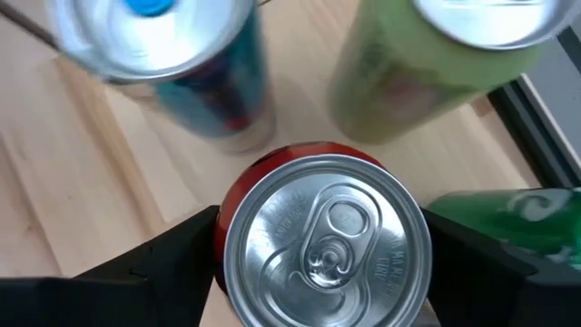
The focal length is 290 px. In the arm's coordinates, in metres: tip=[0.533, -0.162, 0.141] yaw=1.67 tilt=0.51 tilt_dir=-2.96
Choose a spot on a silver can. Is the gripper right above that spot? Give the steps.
Silver can: at (328, 249)
Going straight down, the gripper lands at: (318, 214)
Offset right in the picture ≈ 0.000 m
Offset up in the picture ≈ -0.008 m
Picture right, in the arm's axes = (cos(yaw), sin(yaw)) = (cos(1.67), sin(1.67)) = (-0.099, 0.995)
Picture up, in the arm's axes = (-sin(yaw), cos(yaw)) = (-0.995, -0.099)
Move = offset right * picture right + offset up * picture up = 0.000 * (-0.099, 0.995) + (-0.008) * (-0.995, -0.099) = (0.008, 0.001) m
Goal = tip + move = (0.533, -0.162) + (0.008, 0.001) = (0.541, -0.161) m
Length of the move = sqrt(0.008^2 + 0.001^2) = 0.008 m
Lined up (within 0.02 m)? 0.008 < 0.02, so yes
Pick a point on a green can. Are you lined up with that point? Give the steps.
Green can: at (527, 217)
Going straight down, the gripper lands at: (318, 214)
Offset right in the picture ≈ 0.079 m
Offset up in the picture ≈ -0.001 m
Picture right, in the arm's axes = (cos(yaw), sin(yaw)) = (cos(1.67), sin(1.67)) = (-0.099, 0.995)
Picture up, in the arm's axes = (-sin(yaw), cos(yaw)) = (-0.995, -0.099)
Move = offset right * picture right + offset up * picture up = 0.079 * (-0.099, 0.995) + (-0.001) * (-0.995, -0.099) = (-0.007, 0.079) m
Goal = tip + move = (0.533, -0.162) + (-0.007, 0.079) = (0.526, -0.083) m
Length of the move = sqrt((-0.007)^2 + 0.079^2) = 0.079 m
Lined up (within 0.02 m)? 0.079 >= 0.02, so no
